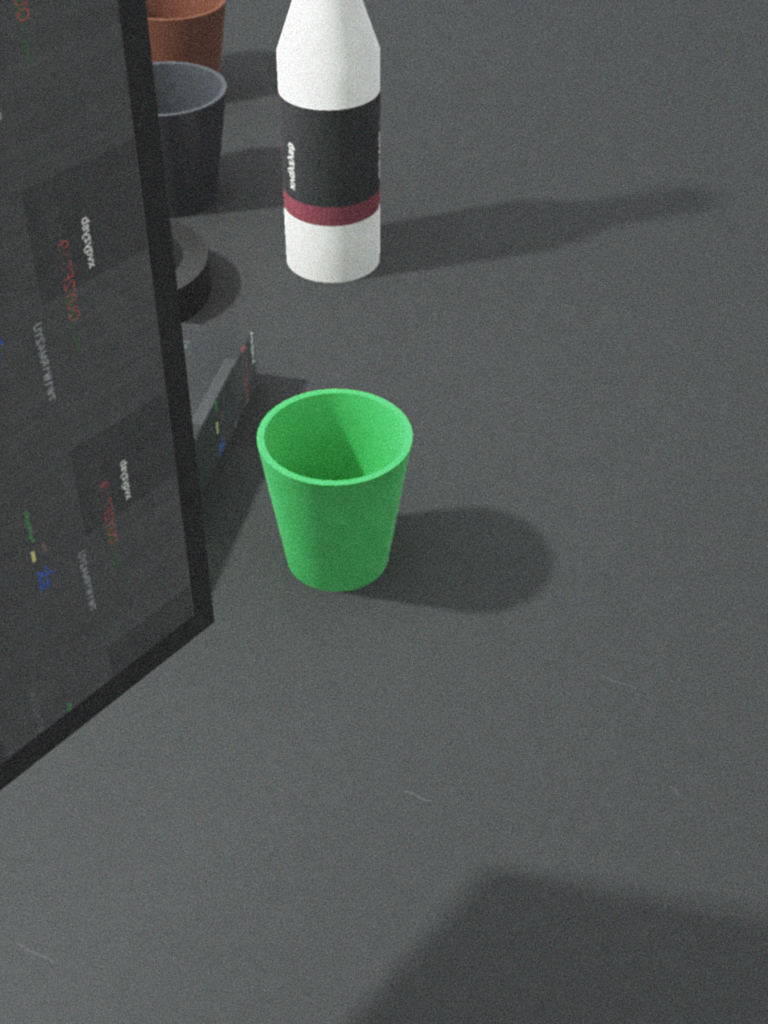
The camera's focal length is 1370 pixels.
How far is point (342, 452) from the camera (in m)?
0.664
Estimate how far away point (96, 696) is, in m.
0.436
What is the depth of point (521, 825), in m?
0.553
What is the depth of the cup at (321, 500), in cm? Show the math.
Real size ≈ 9.4 cm
Edges: (305, 583), (344, 389)
Size in the image = √((344 − 305)² + (583 − 389)²) = 198 px
Distance from the camera = focal length × real size ÷ size in the image = 1370 × 9.4 ÷ 198 = 65.0 cm
